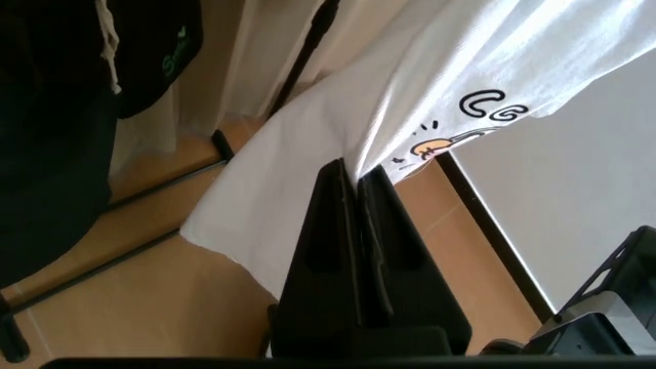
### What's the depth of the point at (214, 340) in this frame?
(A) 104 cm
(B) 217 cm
(A) 104 cm

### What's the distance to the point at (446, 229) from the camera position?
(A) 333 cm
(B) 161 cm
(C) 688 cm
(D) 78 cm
(B) 161 cm

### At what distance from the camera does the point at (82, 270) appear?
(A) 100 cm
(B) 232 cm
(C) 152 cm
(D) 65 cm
(A) 100 cm

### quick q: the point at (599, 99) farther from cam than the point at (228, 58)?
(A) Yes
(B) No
(A) Yes

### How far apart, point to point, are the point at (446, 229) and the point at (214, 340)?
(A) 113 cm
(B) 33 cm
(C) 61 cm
(A) 113 cm

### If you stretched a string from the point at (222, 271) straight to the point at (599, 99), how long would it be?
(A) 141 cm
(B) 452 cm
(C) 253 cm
(A) 141 cm

